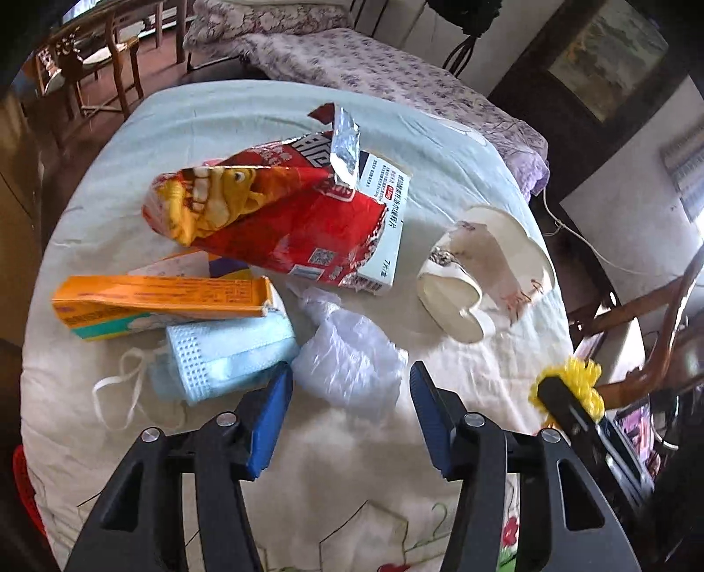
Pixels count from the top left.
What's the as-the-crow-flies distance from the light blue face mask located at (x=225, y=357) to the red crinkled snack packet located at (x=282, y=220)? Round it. 0.06 metres
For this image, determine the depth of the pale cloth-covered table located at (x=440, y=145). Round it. 0.24 metres
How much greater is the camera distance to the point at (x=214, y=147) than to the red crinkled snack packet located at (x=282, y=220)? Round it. 0.08 metres
